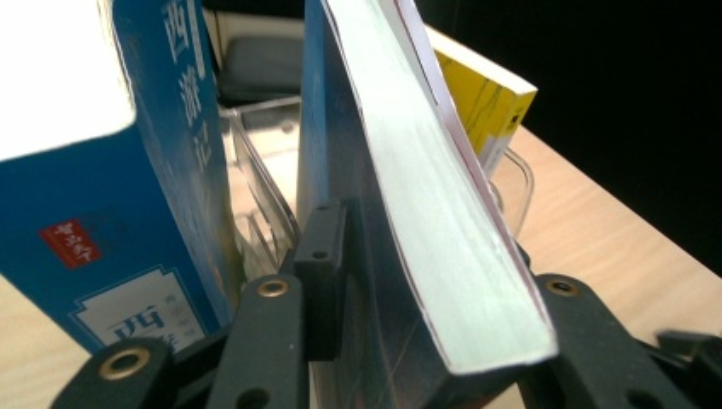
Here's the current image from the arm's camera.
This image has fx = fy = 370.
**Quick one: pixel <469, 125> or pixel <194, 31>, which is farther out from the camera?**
My answer is pixel <194, 31>.

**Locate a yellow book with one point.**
<489, 111>

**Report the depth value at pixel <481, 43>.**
That's 126.1cm.

